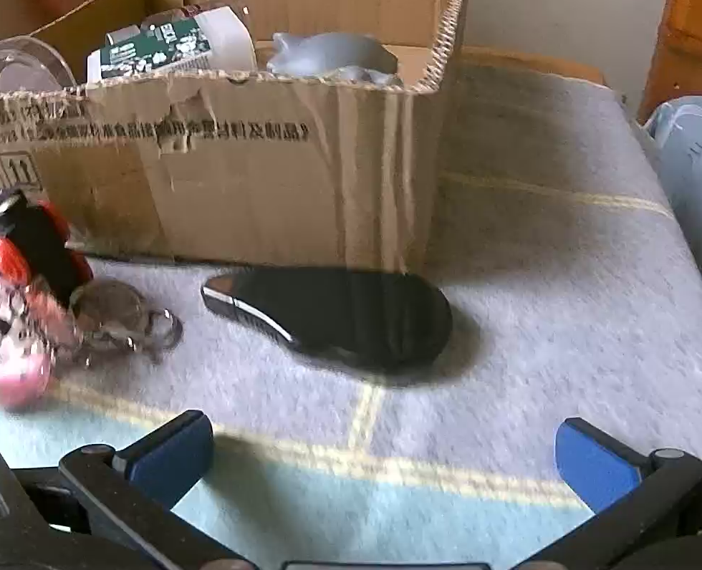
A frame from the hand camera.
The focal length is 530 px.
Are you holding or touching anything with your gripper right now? No, my gripper's jaws are open and there is nothing between them.
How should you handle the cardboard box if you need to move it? I should move it gently and keep it upright, since it is open at the top, has worn edges and has things inside.
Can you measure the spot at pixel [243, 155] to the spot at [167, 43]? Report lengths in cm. 12.2 centimeters
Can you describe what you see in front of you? I see a black, rounded object with a silver edge lying on a grey and pale blue-green cloth with yellowish stripes, in front of a worn cardboard box of items, with a keyring and a pink charm to the left.
